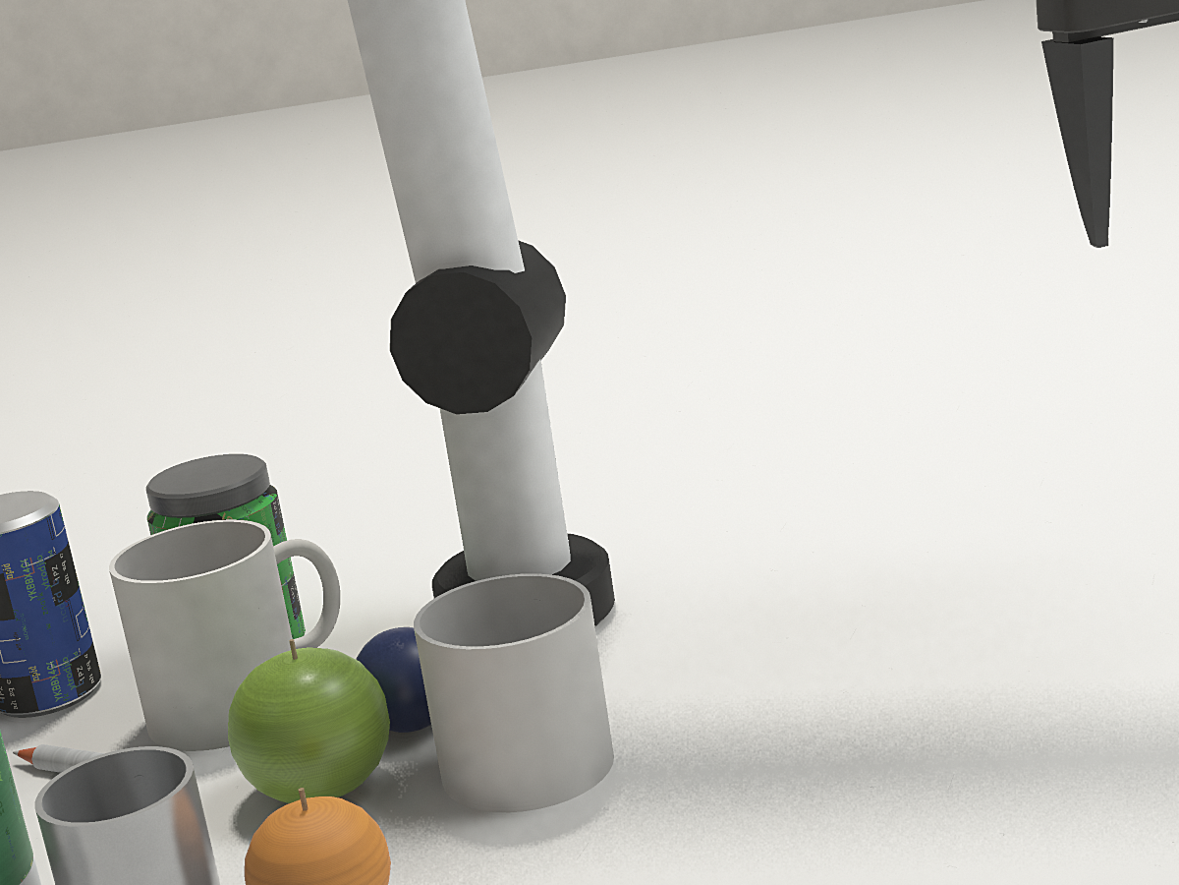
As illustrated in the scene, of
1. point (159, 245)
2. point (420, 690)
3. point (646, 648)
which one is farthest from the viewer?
point (159, 245)

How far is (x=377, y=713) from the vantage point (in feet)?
2.96

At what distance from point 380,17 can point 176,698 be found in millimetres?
387

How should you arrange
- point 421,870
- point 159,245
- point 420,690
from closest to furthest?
point 421,870
point 420,690
point 159,245

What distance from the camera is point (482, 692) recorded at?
0.86m

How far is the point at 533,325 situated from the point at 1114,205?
3.695 feet

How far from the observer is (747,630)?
1041 millimetres

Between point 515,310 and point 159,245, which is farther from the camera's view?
point 159,245

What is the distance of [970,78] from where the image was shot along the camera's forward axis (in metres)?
2.94

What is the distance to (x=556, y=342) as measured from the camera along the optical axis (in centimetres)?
171.2

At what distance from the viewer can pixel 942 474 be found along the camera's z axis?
4.060 feet

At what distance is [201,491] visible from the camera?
1.05 metres

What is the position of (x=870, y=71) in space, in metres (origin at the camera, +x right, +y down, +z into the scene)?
(0.498, -0.659, 3.181)

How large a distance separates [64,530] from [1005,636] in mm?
548

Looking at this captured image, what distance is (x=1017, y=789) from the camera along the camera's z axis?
2.742 ft

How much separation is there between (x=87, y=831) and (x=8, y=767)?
80mm

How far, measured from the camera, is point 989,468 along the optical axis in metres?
1.24

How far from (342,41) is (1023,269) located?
2443mm

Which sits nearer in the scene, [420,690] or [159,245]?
[420,690]

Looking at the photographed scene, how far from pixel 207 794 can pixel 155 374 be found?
93.5cm

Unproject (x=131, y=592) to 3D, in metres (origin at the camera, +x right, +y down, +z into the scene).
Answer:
(-0.248, 0.081, 0.969)

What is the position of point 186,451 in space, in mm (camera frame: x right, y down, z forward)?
(-346, 8, 1537)

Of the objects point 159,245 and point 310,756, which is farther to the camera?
point 159,245
